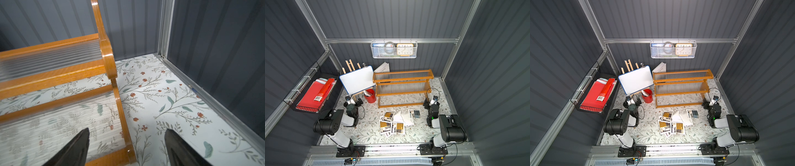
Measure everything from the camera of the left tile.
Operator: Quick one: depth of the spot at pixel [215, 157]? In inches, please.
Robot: It's 6.1 in away.
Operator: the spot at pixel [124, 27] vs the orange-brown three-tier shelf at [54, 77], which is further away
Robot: The spot at pixel [124, 27] is more distant.
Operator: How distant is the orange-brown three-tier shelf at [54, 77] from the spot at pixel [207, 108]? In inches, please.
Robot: It's about 12.4 in.
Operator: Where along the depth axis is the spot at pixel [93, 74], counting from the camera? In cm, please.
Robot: Around 13.3 cm.
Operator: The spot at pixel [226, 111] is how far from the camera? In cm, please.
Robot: The depth is 22.0 cm.
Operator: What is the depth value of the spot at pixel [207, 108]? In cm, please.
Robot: It's about 22.5 cm away.
